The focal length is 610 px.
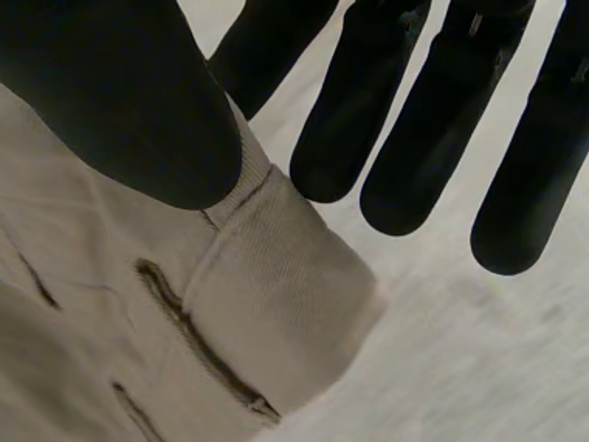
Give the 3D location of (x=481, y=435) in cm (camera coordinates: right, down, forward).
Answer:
(16.7, 19.1, 53.0)

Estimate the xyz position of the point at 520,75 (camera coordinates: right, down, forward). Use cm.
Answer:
(22.3, -14.4, 60.3)

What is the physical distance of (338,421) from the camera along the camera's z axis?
0.550m

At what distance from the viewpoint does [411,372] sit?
0.553 m

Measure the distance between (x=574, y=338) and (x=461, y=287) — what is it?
11.0cm

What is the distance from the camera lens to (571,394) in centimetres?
52.7

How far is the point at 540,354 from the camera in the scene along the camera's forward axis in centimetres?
53.9

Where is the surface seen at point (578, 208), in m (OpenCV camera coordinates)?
(0.266, -0.011, 0.562)

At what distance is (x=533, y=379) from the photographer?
1.754 ft

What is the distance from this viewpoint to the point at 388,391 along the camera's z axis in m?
0.552

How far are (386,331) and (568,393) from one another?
17.0 centimetres

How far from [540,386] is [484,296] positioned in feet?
0.307

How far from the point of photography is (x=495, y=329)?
1.806 ft

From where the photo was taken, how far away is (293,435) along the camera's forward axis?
1.808 ft

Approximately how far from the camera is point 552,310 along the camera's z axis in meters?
0.546
